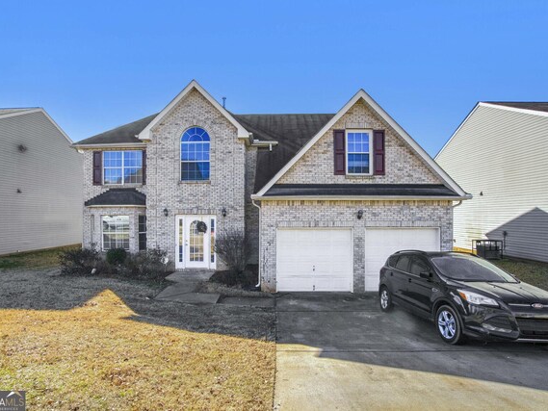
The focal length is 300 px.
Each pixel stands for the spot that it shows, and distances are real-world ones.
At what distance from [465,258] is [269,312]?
5.06m

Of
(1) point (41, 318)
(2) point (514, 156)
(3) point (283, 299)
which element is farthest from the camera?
(2) point (514, 156)

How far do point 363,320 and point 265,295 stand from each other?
132 inches

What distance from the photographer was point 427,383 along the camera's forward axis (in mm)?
4548

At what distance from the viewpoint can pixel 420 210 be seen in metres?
10.3

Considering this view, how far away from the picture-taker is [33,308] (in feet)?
26.0

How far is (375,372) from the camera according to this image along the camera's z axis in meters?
4.88

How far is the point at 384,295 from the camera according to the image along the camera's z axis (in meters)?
8.33

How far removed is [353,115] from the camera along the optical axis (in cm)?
1085

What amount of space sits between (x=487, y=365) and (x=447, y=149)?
914 inches

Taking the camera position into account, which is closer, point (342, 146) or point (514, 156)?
point (342, 146)

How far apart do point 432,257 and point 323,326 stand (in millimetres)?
3038

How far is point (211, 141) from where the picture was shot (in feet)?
42.7

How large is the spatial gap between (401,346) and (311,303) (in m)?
3.37

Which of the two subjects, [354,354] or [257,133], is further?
[257,133]

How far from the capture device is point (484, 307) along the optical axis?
18.2 ft

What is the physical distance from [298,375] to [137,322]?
420cm

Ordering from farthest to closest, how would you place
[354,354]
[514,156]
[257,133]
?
[514,156] > [257,133] > [354,354]

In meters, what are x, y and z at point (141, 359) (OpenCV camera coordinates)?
(-2.21, 2.56, 4.99)

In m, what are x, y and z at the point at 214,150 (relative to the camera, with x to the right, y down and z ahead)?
(-2.59, -2.38, 12.99)

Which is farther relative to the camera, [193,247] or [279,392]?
[193,247]

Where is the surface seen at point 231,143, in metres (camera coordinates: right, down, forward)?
(-1.84, -2.67, 12.99)

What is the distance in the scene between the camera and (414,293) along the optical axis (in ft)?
23.1
